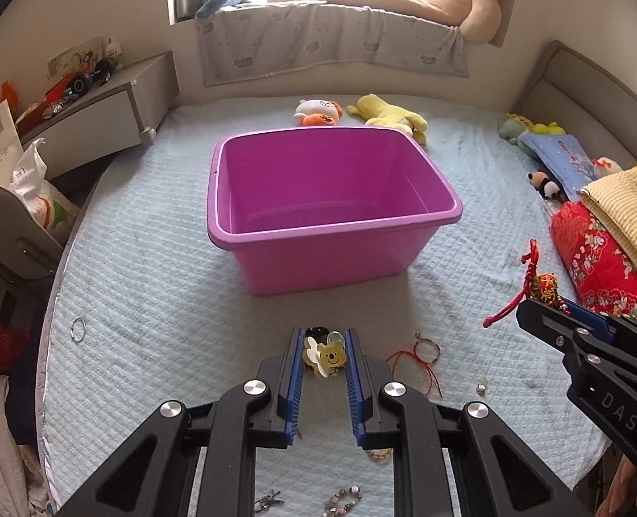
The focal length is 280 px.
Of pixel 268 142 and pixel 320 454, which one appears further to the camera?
pixel 268 142

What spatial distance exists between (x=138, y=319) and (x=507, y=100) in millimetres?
1829

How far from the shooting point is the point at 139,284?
45.4 cm

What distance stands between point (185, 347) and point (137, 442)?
0.412 meters

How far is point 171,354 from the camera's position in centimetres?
38.8

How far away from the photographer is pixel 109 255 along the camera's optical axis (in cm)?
48.7

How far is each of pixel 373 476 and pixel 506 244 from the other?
60.4 cm

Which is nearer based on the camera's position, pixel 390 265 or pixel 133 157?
pixel 390 265

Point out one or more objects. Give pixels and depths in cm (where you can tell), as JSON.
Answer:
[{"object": "thin red string bracelet", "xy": [418, 358]}, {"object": "light blue quilted bed cover", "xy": [155, 281], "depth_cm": 46.1}, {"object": "small metal ring", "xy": [78, 328]}]

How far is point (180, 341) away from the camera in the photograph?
1.327 feet

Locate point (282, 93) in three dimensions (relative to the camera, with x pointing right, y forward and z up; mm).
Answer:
(-153, 982, 684)

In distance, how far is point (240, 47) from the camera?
0.783 m

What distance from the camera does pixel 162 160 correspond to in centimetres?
68.8

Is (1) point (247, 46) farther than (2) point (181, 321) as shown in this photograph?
Yes

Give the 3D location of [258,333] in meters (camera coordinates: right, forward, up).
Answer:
(-0.099, 0.427, -0.122)

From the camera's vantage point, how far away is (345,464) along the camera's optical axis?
0.313 metres

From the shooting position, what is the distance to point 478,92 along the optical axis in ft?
3.422

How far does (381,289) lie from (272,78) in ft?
3.085
